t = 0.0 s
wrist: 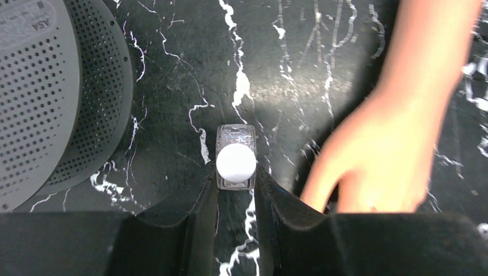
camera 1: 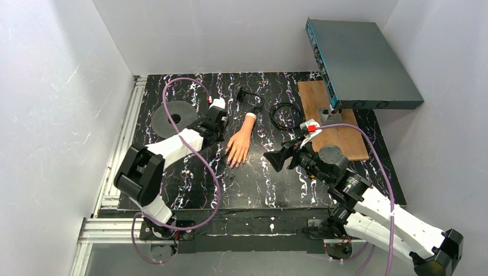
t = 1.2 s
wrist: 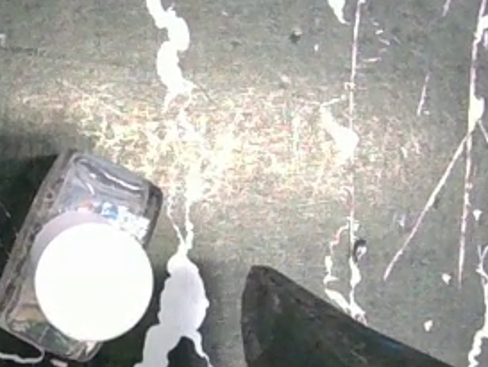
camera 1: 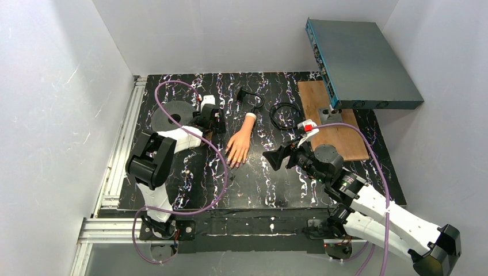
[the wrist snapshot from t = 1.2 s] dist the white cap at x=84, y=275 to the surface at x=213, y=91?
Close to 8.2 centimeters.
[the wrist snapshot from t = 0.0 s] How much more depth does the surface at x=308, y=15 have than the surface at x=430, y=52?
4.2 centimeters behind.
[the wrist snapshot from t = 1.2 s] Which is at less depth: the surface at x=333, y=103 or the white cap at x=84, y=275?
The white cap at x=84, y=275, by the look of it.
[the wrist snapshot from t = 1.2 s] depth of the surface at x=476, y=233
Looks like 18.8 centimeters.
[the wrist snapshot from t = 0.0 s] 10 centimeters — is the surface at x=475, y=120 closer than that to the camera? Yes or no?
No.
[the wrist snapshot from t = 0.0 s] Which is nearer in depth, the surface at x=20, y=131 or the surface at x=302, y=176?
It looks like the surface at x=20, y=131 is nearer.
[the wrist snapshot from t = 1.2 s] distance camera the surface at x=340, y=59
It's 18.0 centimeters away.
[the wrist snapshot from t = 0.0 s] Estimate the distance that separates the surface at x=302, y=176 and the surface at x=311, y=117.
About 4.9 centimeters, straight-line.
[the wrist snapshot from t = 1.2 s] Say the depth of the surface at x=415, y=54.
18.5 centimeters.
